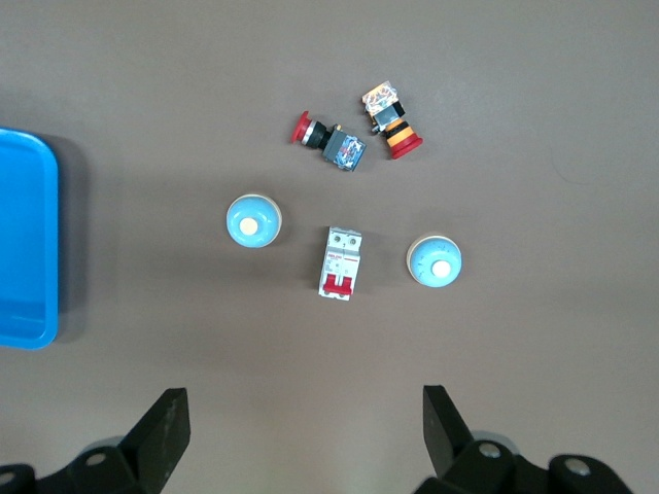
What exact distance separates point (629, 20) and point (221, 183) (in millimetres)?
478

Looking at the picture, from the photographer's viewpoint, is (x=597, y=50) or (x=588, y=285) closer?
(x=597, y=50)

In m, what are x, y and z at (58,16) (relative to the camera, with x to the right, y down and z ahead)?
(-0.293, -0.249, 0.424)

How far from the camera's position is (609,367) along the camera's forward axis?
0.527 meters

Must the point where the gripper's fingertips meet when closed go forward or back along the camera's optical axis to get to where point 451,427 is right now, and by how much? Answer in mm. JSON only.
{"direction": "back", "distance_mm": 46}

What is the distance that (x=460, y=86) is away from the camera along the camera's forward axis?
43.9cm

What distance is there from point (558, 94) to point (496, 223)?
6.19 inches

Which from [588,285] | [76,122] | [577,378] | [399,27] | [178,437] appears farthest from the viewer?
[577,378]

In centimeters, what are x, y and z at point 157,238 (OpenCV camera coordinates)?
(-21.4, -1.3, 48.7)

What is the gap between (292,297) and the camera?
1.659ft

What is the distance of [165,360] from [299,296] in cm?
20.3

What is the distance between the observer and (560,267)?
49.2 cm

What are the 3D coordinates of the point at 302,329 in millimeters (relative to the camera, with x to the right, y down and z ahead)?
(-38, 105, 517)

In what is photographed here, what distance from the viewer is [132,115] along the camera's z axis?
17.70 inches

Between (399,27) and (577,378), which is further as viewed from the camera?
(577,378)

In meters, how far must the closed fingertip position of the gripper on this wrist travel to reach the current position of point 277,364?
0.384

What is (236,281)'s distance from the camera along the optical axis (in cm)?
50.1

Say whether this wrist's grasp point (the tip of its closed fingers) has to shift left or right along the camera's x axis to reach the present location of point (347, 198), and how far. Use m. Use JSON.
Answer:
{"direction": "right", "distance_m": 0.029}

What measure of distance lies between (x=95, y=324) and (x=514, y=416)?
578 mm

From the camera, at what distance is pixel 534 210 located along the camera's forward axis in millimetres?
474

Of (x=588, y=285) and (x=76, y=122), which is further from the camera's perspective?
(x=588, y=285)

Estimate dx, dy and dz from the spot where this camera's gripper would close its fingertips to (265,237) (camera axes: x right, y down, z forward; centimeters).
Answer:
(-6.4, -7.2, 28.6)

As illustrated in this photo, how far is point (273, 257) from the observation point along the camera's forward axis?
0.492m

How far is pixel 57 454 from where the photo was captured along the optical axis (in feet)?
1.870

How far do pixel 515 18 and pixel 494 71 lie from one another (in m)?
0.056

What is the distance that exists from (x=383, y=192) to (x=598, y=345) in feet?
1.153

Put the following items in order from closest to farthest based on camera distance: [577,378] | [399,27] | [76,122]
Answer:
[399,27] < [76,122] < [577,378]
